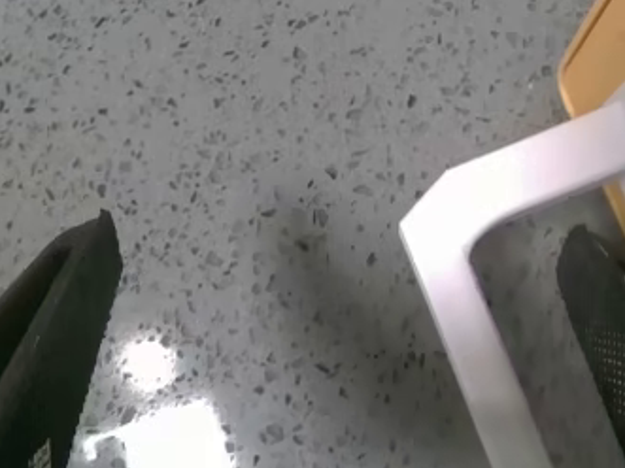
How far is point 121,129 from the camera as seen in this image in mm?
195

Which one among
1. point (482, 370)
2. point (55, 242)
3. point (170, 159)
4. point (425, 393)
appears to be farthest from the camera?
point (170, 159)

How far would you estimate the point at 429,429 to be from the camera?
0.169 metres

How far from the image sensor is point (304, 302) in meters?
0.179

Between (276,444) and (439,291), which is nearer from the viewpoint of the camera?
(439,291)

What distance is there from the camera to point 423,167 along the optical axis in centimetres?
18.1

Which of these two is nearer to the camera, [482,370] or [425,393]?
[482,370]

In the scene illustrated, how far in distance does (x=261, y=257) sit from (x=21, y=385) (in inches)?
4.17

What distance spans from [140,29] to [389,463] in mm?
154

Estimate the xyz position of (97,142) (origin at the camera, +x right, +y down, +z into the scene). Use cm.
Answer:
(-6.9, -2.9, 19.6)

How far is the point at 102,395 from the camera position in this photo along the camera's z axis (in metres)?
0.183

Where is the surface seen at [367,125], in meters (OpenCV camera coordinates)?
(0.016, -0.032, 0.185)

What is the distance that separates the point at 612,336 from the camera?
0.107m

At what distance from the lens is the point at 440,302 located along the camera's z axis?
0.437 ft

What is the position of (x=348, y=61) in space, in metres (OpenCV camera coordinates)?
(0.011, -0.052, 0.189)

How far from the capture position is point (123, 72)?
198 millimetres

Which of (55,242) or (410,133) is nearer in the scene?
(55,242)

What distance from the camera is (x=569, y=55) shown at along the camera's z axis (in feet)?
0.516

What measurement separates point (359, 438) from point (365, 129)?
0.090 metres

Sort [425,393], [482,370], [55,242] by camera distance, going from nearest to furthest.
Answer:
[55,242], [482,370], [425,393]

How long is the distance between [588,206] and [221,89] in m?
0.113

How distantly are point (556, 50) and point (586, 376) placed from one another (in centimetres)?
9.2
